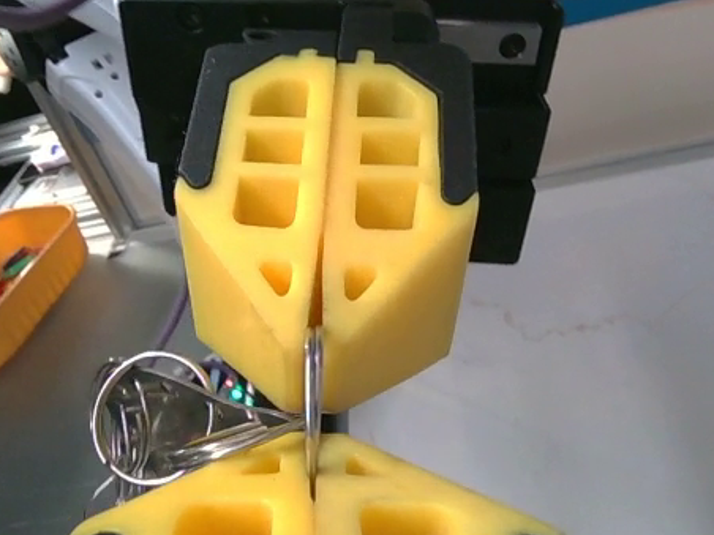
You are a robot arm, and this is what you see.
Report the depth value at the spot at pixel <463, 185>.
10.2 centimetres.
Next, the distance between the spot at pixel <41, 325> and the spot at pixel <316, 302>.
68.2 centimetres.
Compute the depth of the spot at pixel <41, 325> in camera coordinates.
67.7 centimetres.
